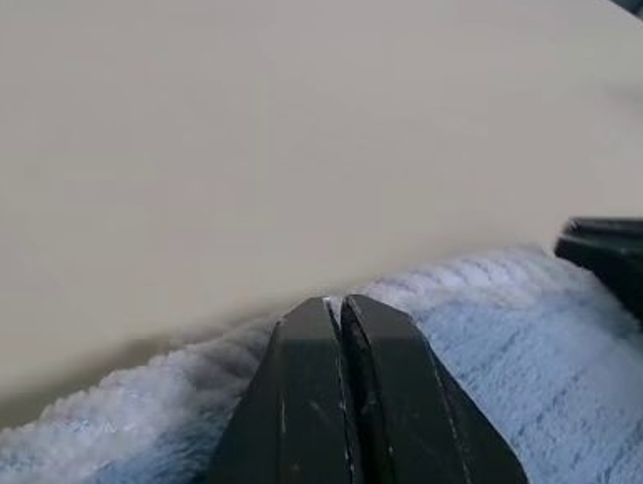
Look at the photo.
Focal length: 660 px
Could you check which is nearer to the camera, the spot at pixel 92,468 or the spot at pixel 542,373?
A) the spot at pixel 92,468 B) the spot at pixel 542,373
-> A
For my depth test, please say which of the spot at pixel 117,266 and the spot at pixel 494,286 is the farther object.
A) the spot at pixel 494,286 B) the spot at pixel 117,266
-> A
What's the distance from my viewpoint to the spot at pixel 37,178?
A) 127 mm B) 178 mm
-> A
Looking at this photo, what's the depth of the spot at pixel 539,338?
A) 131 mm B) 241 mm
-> A
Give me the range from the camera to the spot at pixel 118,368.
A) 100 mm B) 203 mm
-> A
